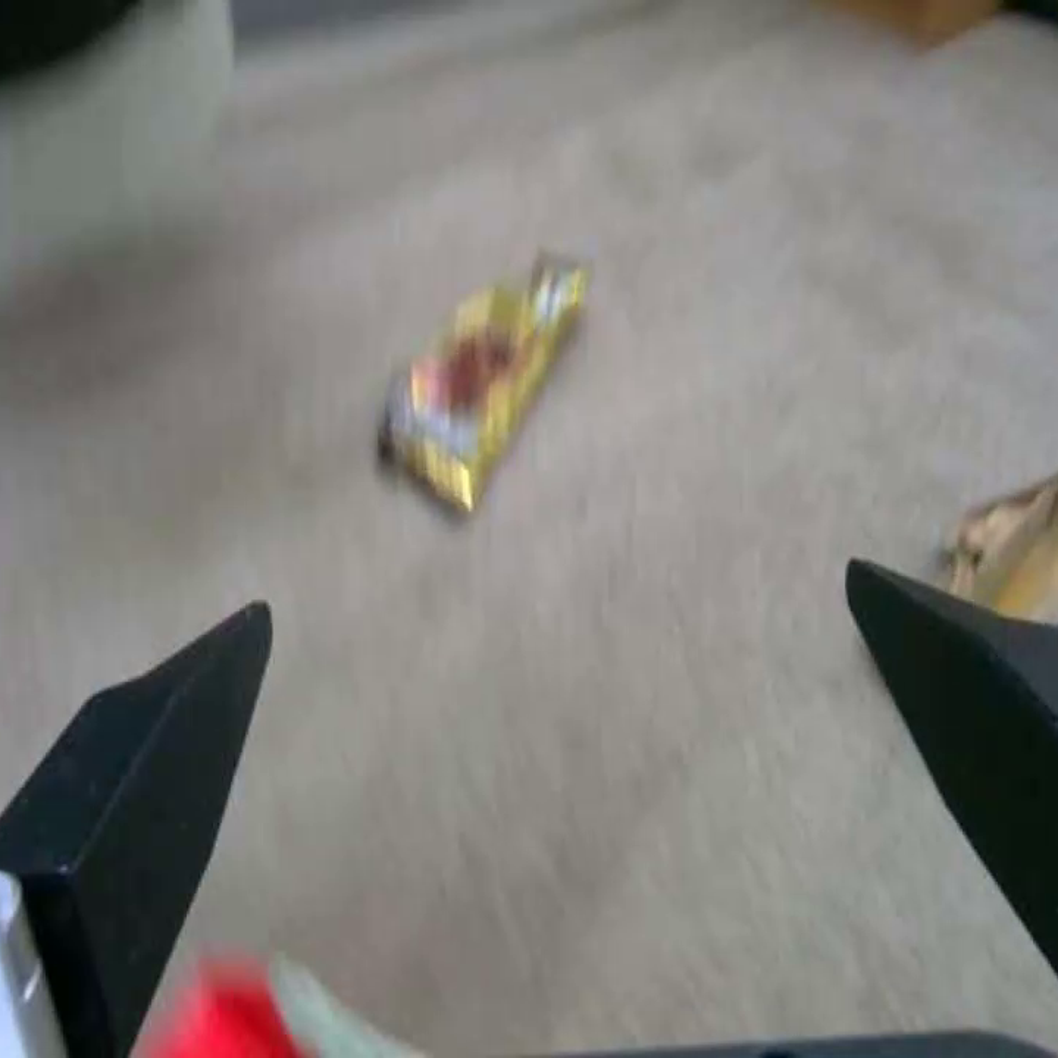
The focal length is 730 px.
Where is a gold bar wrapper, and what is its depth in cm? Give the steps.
Position in the image: (482, 378)
Edge pixels: (438, 342), (537, 398)
Apparent size = √((537 − 438)² + (398 − 342)²) = 114 px
True size ≈ 7.2 cm
Distance = focal length × true size / apparent size = 730 × 7.2 / 114 = 46.1 cm
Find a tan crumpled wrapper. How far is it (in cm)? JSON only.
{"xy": [1036, 547], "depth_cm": 40.0}
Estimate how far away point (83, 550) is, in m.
0.387
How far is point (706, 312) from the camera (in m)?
0.584
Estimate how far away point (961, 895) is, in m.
0.320
